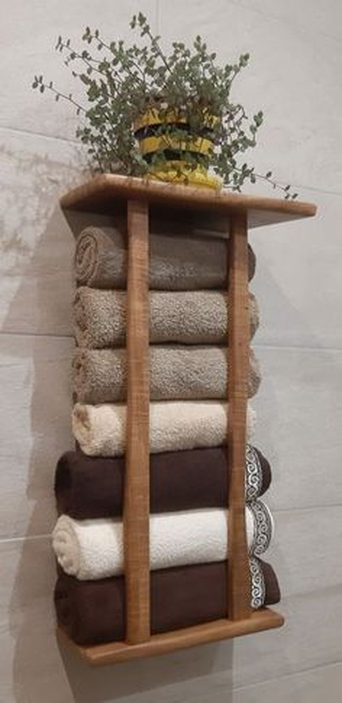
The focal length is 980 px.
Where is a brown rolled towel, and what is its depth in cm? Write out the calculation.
Position in the image: (165, 599)
Edges: (58, 614), (276, 582)
Size in pixels = sqrt((276 - 58)^2 + (614 - 582)^2) = 220 px
Actual size ≈ 32.0 cm
Depth = focal length * actual size / size in pixels = 980 * 32.0 / 220 = 142.5 cm
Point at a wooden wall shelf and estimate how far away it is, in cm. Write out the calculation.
Position in the image: (138, 395)
Edges: (177, 647), (181, 187)
Size in pixels = sqrt((181 - 177)^2 + (647 - 187)^2) = 460 px
Actual size ≈ 66.0 cm
Depth = focal length * actual size / size in pixels = 980 * 66.0 / 460 = 140.6 cm
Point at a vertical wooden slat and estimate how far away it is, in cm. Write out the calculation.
Position in the image: (136, 423)
Edges: (136, 201), (136, 640)
Size in pixels = 640 - 201 = 439 px
Actual size ≈ 62.6 cm
Depth = focal length * actual size / size in pixels = 980 * 62.6 / 439 = 139.7 cm
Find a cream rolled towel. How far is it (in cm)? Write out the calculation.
Position in the image: (165, 541)
Edges: (55, 550), (270, 527)
Size in pixels = sqrt((270 - 55)^2 + (550 - 527)^2) = 216 px
Actual size ≈ 31.4 cm
Depth = focal length * actual size / size in pixels = 980 * 31.4 / 216 = 142.5 cm
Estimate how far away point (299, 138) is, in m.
1.774
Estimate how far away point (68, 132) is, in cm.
151.8
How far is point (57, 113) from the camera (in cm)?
150.8
